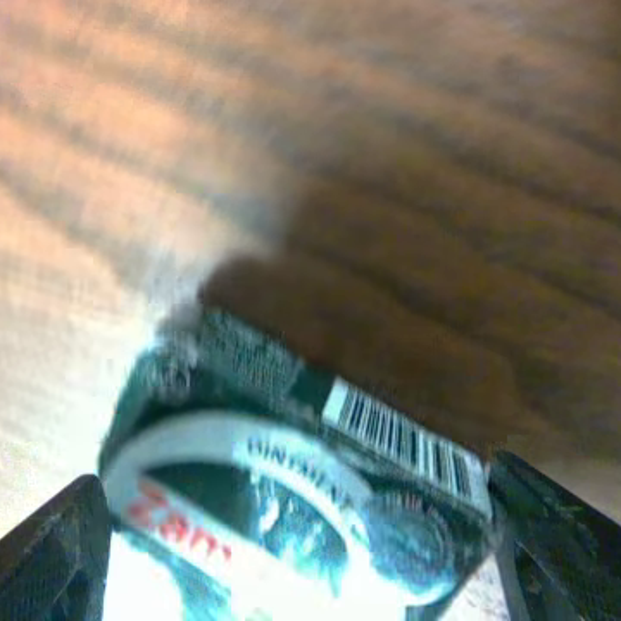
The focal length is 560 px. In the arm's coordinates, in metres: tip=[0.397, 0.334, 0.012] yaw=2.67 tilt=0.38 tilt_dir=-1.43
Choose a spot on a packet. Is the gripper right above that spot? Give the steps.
Packet: pixel (287, 501)
Spot straight below the gripper: (280, 513)
Gap right in the picture: about 0.004 m
Gap up in the picture: about 0.008 m
Picture right, in the arm's axes = (cos(yaw), sin(yaw)) = (cos(2.67), sin(2.67)) = (-0.891, 0.454)
Picture up, in the arm's axes = (-sin(yaw), cos(yaw)) = (-0.454, -0.891)
Move = gap right * picture right + gap up * picture up = 0.004 * (-0.891, 0.454) + 0.008 * (-0.454, -0.891) = (-0.007, -0.005) m
Goal = tip + move = (0.397, 0.334) + (-0.007, -0.005) = (0.390, 0.329) m
Length of the move = sqrt((-0.007)^2 + (-0.005)^2) = 0.009 m
Lined up (within 0.02 m)? 0.009 < 0.02, so yes
